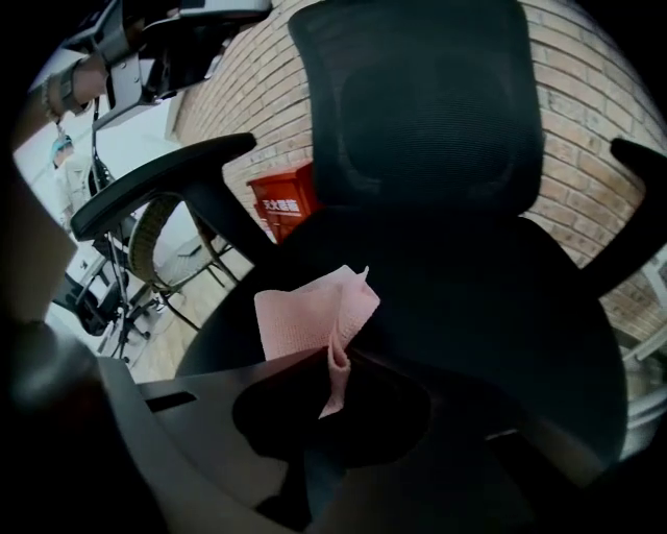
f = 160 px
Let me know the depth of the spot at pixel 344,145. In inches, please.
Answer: 10.4 in
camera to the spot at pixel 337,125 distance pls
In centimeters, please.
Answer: 24.3 cm
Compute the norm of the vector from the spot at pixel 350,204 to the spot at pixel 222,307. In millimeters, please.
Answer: 315 mm
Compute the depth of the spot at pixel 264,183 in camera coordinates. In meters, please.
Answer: 0.551 m
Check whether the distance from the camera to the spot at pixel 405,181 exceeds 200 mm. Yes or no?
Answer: yes
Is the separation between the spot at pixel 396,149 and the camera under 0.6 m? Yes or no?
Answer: yes
